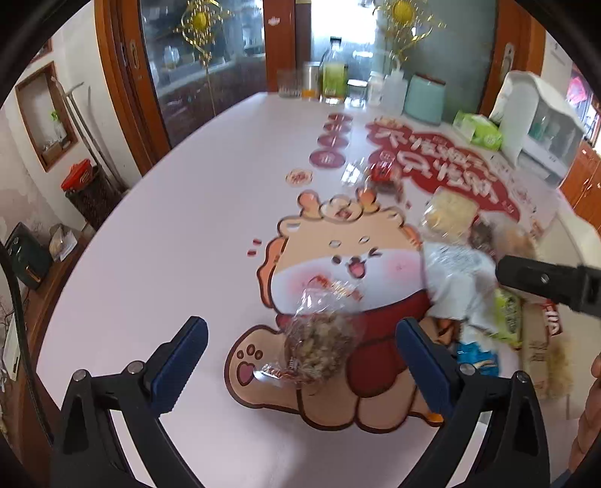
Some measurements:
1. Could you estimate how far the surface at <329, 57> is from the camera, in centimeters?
43.7 centimetres
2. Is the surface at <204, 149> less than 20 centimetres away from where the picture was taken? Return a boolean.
False
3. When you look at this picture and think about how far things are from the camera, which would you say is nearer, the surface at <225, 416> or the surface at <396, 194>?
The surface at <225, 416>
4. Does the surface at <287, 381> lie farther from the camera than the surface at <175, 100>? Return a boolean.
False
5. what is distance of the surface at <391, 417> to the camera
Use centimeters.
13.6 centimetres
